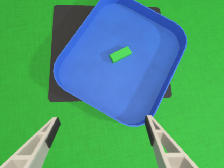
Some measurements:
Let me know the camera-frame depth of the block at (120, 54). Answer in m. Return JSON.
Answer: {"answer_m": 0.317}
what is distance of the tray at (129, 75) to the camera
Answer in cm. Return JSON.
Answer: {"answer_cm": 32.2}
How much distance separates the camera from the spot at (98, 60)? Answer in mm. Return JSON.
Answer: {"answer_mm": 324}
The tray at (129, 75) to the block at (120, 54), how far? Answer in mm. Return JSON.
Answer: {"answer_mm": 59}
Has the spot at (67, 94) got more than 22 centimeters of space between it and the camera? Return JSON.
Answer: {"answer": true}
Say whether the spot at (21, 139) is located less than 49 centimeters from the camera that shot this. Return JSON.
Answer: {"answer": true}
